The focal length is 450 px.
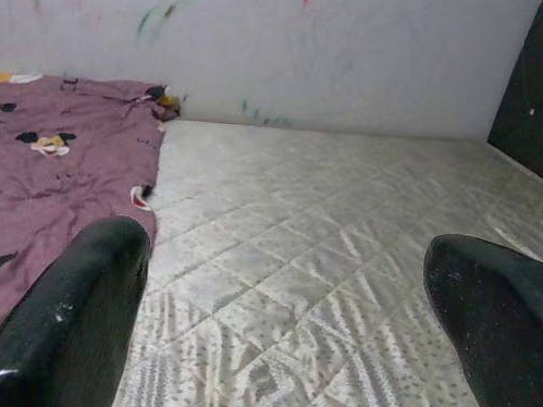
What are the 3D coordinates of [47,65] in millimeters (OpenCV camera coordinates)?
(-610, -374, 1193)

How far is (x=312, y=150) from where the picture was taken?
1216 mm

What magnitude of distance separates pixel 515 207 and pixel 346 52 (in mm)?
622

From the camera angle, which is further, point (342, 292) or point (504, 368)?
point (342, 292)

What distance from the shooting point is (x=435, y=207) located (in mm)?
1022

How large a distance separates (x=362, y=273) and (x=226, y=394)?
33.9cm

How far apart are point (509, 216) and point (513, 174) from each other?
279 millimetres

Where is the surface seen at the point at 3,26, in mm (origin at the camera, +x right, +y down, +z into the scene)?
(-693, -458, 1136)

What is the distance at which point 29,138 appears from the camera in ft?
3.185

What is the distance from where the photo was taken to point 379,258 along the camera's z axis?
0.805 m

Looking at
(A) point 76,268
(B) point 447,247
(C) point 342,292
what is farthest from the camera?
(C) point 342,292

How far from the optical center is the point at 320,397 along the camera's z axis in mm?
525

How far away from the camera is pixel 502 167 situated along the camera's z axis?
129.7cm

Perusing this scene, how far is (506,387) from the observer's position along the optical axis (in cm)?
7.4

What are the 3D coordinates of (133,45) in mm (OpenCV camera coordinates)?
(-378, -432, 1207)

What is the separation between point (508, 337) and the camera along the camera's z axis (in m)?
0.073

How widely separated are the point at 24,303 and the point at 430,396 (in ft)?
1.907

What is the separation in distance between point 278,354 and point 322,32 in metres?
0.981

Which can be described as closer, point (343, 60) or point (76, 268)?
point (76, 268)

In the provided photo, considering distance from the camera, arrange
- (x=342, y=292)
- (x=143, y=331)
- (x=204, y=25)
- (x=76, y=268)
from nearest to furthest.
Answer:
(x=76, y=268) < (x=143, y=331) < (x=342, y=292) < (x=204, y=25)

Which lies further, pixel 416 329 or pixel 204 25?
pixel 204 25

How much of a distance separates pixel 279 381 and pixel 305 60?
99.1cm

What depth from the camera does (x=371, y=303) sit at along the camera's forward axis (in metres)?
0.691
